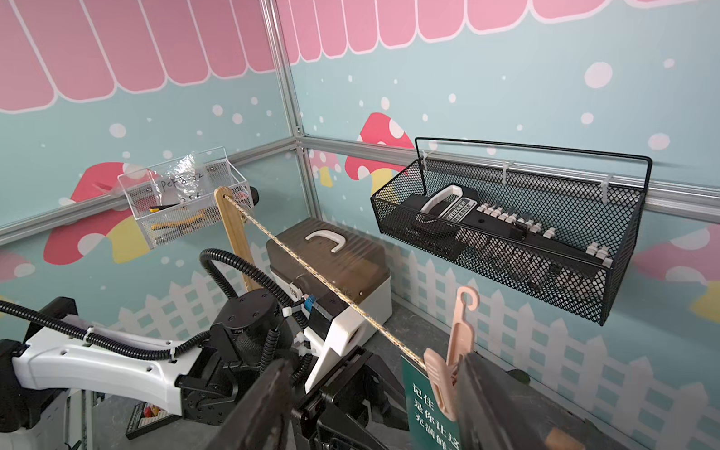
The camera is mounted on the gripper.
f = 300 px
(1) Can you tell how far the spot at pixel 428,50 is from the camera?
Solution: That's 570 mm.
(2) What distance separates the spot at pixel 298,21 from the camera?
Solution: Looks like 816 mm.
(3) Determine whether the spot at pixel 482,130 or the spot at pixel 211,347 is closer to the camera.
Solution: The spot at pixel 211,347, by the look of it.
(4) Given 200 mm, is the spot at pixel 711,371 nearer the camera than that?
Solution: no
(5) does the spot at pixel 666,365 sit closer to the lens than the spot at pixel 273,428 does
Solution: no
